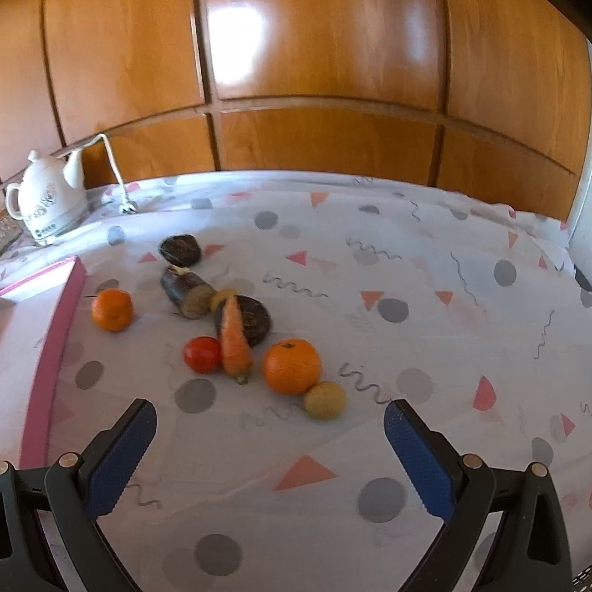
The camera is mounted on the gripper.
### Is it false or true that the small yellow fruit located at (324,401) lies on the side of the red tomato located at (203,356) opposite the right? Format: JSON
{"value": "false"}

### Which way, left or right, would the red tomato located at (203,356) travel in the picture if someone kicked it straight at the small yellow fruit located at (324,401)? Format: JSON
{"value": "right"}

